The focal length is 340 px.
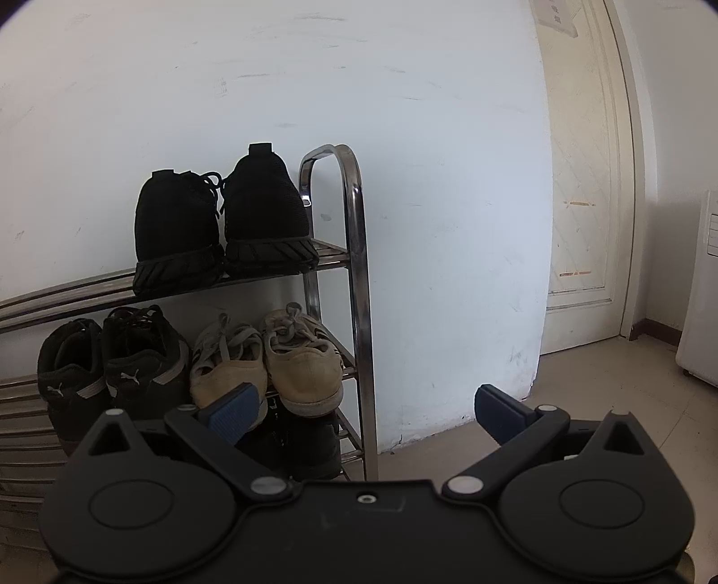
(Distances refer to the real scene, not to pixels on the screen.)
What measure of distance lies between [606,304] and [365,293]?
52.82 inches

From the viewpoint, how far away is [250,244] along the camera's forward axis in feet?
0.877

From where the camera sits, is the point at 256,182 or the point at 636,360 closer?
the point at 256,182

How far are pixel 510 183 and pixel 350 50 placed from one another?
0.458 meters

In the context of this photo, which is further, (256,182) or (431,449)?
(431,449)

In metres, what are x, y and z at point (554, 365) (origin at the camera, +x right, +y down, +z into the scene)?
(0.695, 0.207, 1.101)

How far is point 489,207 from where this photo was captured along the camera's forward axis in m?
0.688

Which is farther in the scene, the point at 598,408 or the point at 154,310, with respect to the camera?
the point at 598,408

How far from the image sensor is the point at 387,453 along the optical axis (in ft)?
2.487

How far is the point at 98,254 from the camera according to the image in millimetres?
418

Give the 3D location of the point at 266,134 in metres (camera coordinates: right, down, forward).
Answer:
(-0.166, -0.289, 0.484)

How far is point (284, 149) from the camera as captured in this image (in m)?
0.503

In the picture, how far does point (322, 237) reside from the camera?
22.59 inches

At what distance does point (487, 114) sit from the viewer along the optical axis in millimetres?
617

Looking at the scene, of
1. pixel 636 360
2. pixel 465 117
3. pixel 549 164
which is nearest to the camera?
pixel 465 117

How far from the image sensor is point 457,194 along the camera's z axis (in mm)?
649

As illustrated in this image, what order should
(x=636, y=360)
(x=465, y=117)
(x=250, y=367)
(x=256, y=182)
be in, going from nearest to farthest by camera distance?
(x=256, y=182)
(x=250, y=367)
(x=465, y=117)
(x=636, y=360)

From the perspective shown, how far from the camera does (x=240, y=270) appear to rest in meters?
0.271

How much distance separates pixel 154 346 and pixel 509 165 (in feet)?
2.505

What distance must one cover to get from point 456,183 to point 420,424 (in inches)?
22.21

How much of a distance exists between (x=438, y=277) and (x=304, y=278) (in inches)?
11.06

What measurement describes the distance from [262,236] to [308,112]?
1.165ft

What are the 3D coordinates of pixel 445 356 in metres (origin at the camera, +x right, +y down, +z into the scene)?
(0.181, 0.106, 0.760)
